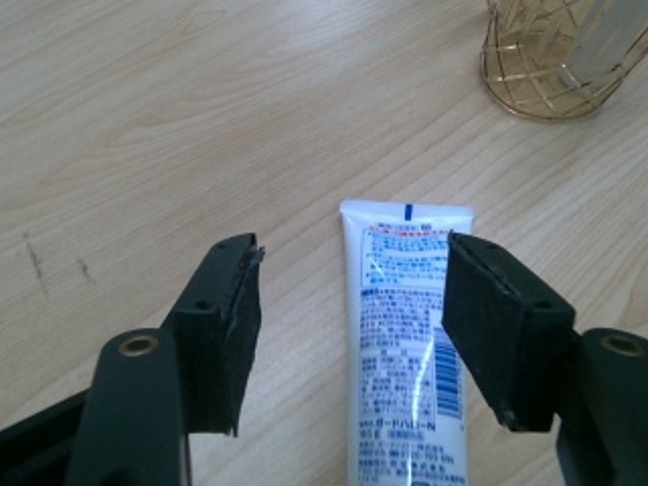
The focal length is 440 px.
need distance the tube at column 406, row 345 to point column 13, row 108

The distance is about 27 cm.

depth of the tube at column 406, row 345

Roughly 16 cm.

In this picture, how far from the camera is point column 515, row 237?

21 cm or so.

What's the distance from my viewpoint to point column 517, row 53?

22 cm from the camera.

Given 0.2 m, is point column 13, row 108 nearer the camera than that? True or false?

false

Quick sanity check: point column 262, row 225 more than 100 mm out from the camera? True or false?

true

